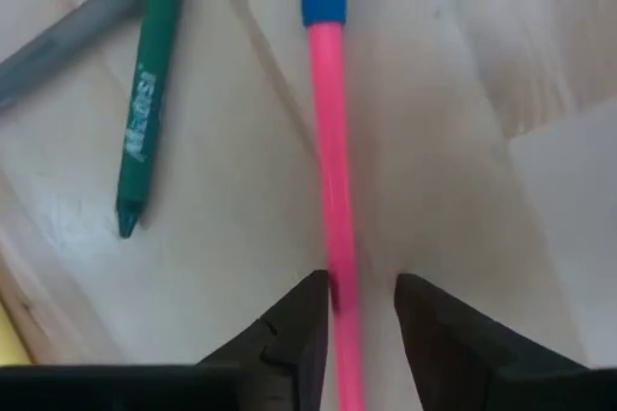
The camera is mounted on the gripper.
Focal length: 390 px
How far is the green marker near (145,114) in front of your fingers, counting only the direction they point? 1.1 centimeters
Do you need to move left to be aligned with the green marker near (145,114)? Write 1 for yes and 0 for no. 1
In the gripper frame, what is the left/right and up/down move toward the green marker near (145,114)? left 6.0 centimeters, up 4.5 centimeters
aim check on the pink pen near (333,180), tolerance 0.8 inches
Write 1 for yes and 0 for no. 0
